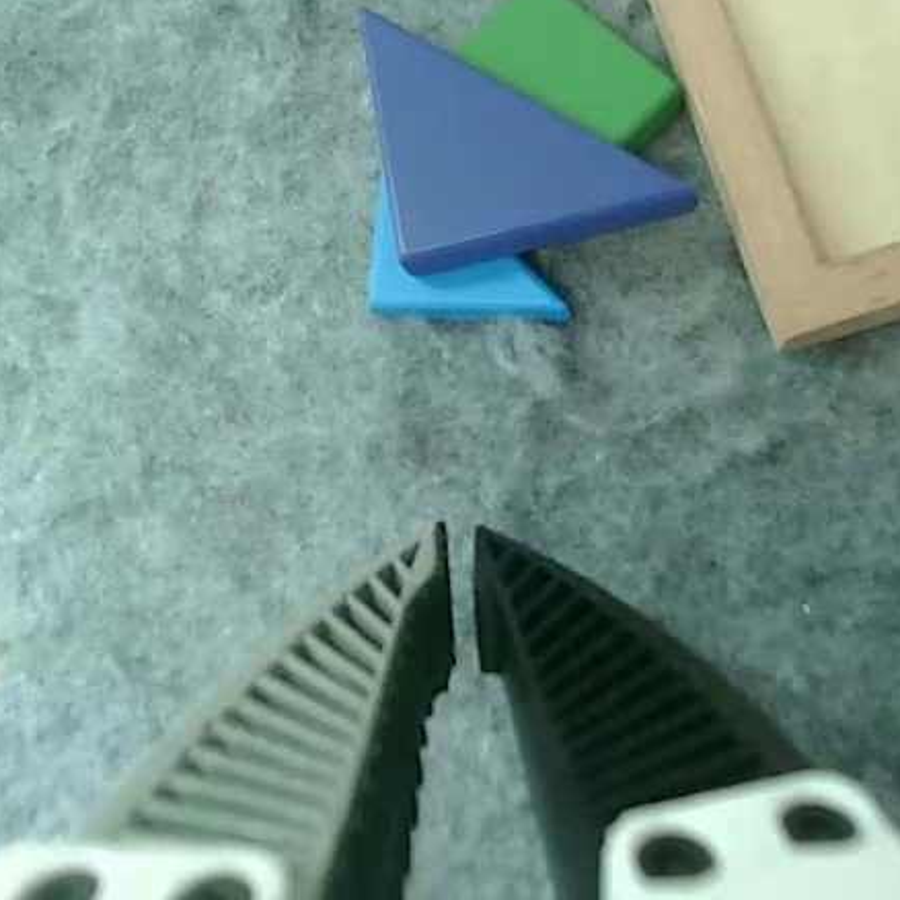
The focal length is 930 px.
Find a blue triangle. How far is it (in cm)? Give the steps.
Pixel: (494, 175)
Edges: (441, 269), (534, 102)
Size in pixels = √((534 - 441)² + (269 - 102)²) = 191 px
True size ≈ 2.9 cm
Distance from the camera = focal length · true size / size in pixels = 930 · 2.9 / 191 = 14.1 cm
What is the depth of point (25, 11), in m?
0.192
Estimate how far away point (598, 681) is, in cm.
9.7
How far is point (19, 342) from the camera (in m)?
0.173
